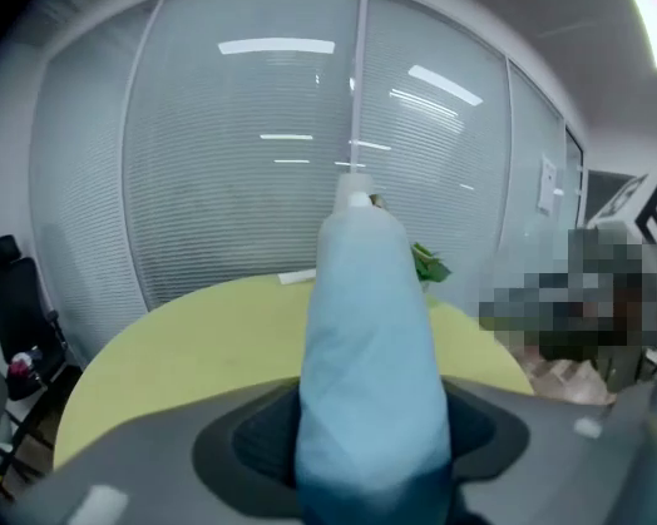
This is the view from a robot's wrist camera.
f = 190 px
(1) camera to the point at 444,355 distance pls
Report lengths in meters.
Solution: The distance between the camera and the point at 444,355 comes out to 0.303 m.
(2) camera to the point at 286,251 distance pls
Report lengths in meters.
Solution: The distance between the camera and the point at 286,251 comes out to 0.858 m.
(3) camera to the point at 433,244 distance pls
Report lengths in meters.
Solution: The distance between the camera and the point at 433,244 comes out to 0.948 m.
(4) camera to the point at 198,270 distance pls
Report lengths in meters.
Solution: The distance between the camera and the point at 198,270 comes out to 0.814 m.
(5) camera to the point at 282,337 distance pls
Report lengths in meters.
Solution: The distance between the camera and the point at 282,337 comes out to 0.390 m.
